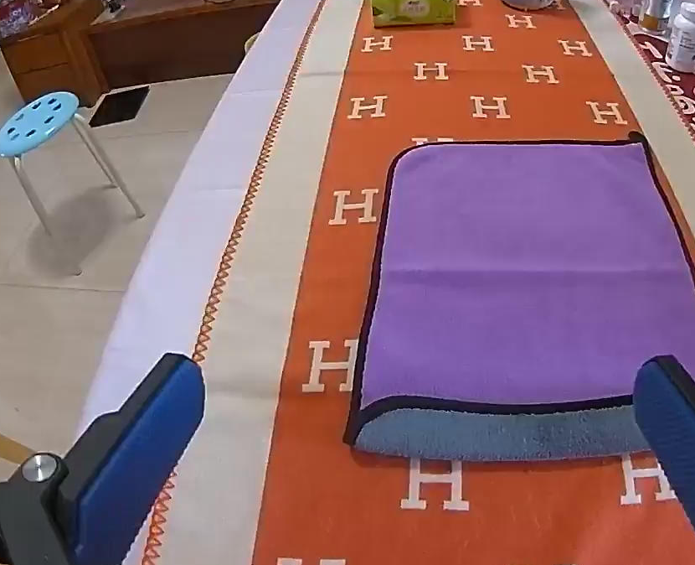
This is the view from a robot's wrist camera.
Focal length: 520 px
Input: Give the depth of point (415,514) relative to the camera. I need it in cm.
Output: 32.1 centimetres
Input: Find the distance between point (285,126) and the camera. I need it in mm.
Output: 606 millimetres
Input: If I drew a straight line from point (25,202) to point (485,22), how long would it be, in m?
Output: 1.948 metres
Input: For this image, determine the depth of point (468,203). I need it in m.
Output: 0.481 metres
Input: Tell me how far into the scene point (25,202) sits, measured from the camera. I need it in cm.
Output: 185.2 centimetres
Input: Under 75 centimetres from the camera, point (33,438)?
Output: nope
